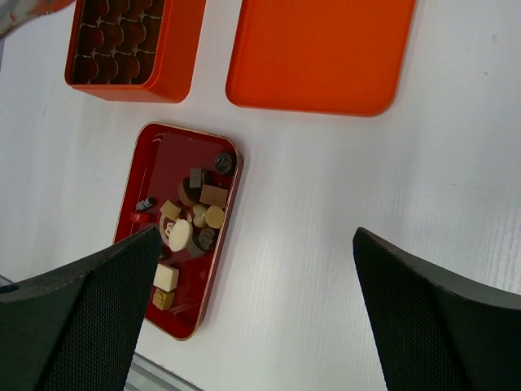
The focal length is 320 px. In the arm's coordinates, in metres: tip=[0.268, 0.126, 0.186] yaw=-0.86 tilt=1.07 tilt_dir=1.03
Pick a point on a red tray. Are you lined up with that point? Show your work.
Red tray: pixel (167, 151)
Where the gripper would land if lowered straight down: (348, 232)
Error right in the image: about -0.231 m
Error up in the image: about 0.103 m
Image right, in the arm's axes = (cos(yaw), sin(yaw)) = (cos(-0.86), sin(-0.86)) = (0.652, -0.758)
Image up, in the arm's axes = (-sin(yaw), cos(yaw)) = (0.758, 0.652)
Move = error right * image right + error up * image up = -0.231 * (0.652, -0.758) + 0.103 * (0.758, 0.652) = (-0.073, 0.242) m
Goal = tip + move = (0.268, 0.126) + (-0.073, 0.242) = (0.195, 0.368) m
Distance to move = sqrt((-0.073)^2 + 0.242^2) = 0.253 m
Lined up (within 0.02 m)? 0.253 >= 0.02, so no
